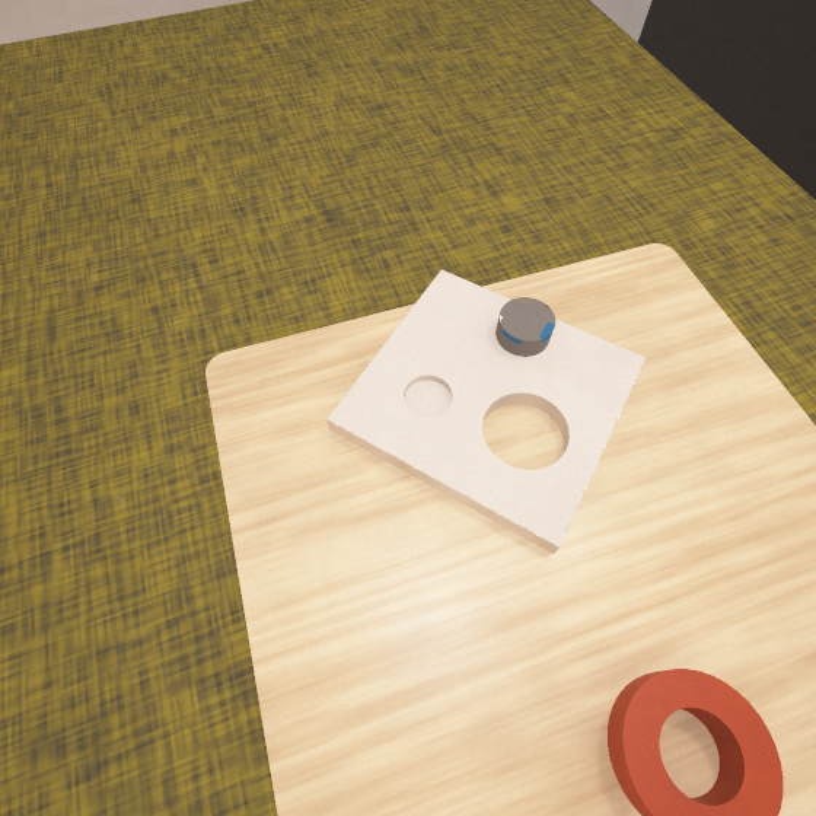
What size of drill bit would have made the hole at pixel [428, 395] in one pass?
2.7 centimeters
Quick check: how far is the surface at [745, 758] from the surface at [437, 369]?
21.8 centimeters
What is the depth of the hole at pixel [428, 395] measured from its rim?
0.6 centimeters
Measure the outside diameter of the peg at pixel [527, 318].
3.2 centimeters
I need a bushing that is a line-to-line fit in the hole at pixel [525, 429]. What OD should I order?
4.7 centimeters
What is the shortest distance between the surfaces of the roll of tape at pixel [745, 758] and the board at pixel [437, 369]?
6.2 centimeters
